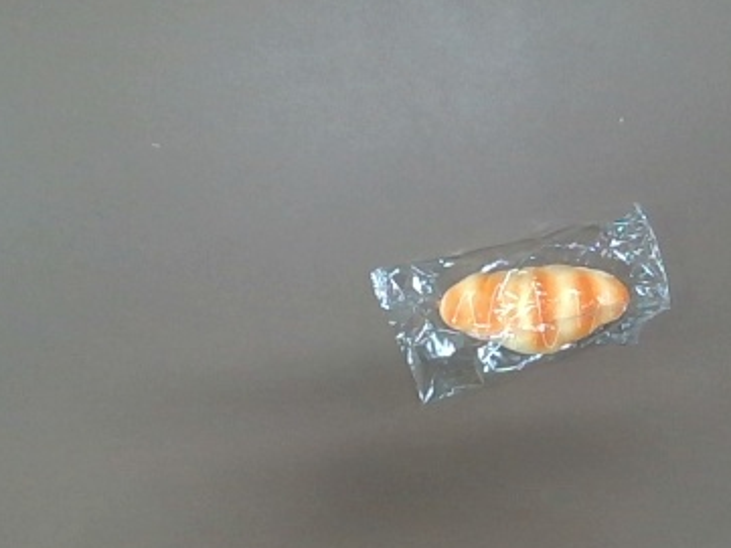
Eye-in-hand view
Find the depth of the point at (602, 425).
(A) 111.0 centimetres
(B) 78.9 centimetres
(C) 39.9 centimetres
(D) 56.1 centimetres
(D)
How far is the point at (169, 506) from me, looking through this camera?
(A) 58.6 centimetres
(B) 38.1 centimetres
(A)
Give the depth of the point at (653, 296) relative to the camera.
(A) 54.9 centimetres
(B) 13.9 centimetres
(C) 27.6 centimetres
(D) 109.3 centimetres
(A)
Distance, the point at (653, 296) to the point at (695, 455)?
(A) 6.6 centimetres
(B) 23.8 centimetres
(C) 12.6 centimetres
(C)
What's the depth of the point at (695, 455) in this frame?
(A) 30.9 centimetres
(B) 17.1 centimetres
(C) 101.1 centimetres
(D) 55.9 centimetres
(D)
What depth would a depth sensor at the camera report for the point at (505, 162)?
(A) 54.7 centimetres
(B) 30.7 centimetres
(A)
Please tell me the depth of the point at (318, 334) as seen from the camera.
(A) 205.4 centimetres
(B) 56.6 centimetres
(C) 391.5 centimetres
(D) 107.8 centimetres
(B)
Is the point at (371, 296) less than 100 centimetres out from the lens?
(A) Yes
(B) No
(A)
